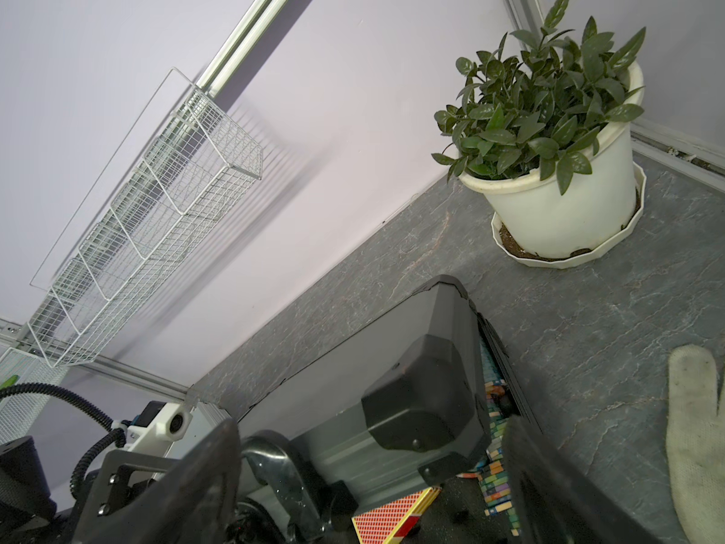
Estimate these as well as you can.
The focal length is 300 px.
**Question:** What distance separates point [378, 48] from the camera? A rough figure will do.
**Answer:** About 19 in.

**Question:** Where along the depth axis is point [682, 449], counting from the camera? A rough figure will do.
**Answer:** About 8 in.

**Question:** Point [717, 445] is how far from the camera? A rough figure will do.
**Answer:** About 8 in.

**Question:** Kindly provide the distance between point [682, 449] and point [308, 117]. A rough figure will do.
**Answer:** About 23 in.

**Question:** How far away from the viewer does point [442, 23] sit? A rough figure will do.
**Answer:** About 18 in.

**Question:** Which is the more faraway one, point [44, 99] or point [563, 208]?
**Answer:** Point [44, 99].

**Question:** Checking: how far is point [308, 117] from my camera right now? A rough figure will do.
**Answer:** About 21 in.

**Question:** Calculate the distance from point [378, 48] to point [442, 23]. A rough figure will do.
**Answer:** About 4 in.

